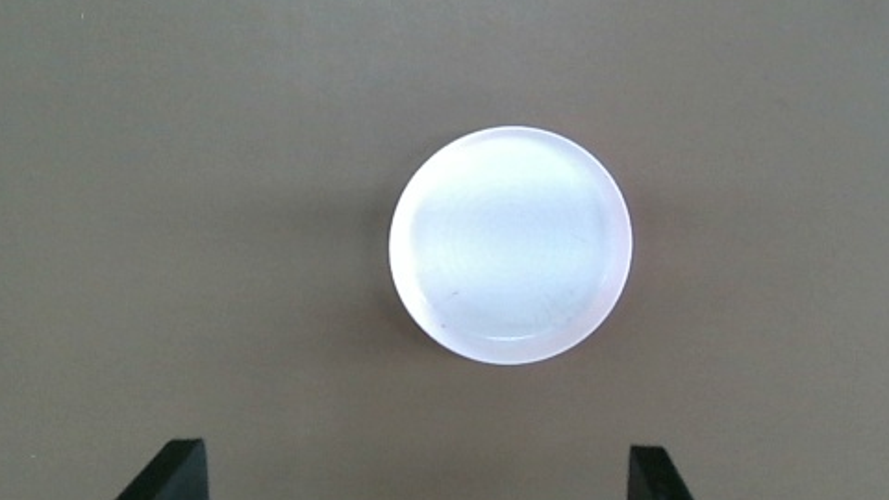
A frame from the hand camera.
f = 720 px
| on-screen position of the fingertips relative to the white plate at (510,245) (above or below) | below |
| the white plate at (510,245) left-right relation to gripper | right |
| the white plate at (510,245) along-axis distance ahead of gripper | 0.398 meters |
